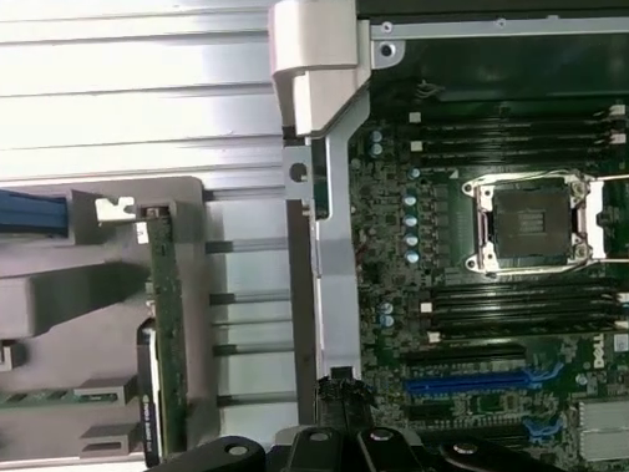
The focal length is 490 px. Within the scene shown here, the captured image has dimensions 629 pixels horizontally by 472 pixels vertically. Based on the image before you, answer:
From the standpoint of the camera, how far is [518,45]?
0.231 meters

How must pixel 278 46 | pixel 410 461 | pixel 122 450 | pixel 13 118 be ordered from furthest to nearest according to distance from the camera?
pixel 13 118 → pixel 122 450 → pixel 278 46 → pixel 410 461

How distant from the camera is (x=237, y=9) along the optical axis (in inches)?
14.79

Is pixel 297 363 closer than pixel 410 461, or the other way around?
pixel 410 461

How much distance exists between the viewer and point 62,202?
0.332 metres

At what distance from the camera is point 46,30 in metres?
0.375

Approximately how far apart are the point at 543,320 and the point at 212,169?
0.274 m

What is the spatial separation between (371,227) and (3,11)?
0.322m

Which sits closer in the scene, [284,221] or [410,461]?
[410,461]

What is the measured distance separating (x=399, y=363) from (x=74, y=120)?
30.6cm

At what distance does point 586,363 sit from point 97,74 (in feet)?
1.410

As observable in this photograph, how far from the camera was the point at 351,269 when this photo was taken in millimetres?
212

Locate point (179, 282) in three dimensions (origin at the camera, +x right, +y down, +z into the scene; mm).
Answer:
(-95, 33, 347)

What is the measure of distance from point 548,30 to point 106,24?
1.031 ft

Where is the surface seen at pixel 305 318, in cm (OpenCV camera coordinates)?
(-0.6, 6.1, 36.3)

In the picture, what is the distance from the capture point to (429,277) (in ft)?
1.186

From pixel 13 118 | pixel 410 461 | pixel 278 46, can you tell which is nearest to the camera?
pixel 410 461

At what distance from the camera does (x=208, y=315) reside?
37.4 centimetres

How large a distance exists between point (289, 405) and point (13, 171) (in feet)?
0.911

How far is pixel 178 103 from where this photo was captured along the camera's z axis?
1.231ft

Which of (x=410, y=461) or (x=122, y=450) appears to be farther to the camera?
(x=122, y=450)

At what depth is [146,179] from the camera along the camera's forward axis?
371 mm

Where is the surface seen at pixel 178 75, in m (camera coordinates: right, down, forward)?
(-0.103, -0.122, 0.375)
